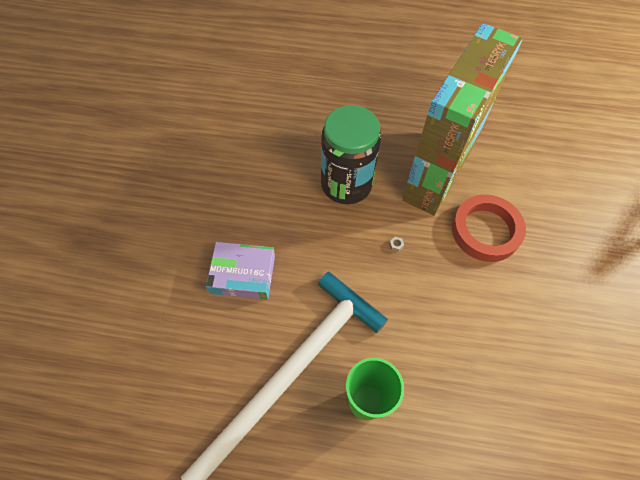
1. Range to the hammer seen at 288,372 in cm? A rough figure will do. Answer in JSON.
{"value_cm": 64}
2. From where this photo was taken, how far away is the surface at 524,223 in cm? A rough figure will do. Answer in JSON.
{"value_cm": 74}
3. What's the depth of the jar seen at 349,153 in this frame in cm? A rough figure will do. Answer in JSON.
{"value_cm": 67}
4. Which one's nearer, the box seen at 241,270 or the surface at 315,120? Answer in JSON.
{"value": "box seen at 241,270"}
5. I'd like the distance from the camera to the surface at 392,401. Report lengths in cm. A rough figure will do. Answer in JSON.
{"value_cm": 58}
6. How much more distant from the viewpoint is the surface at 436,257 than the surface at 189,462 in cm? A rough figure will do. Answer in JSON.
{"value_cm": 13}
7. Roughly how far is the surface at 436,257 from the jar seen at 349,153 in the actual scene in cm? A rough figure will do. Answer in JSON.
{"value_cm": 22}
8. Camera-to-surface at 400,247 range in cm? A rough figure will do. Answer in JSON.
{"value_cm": 74}
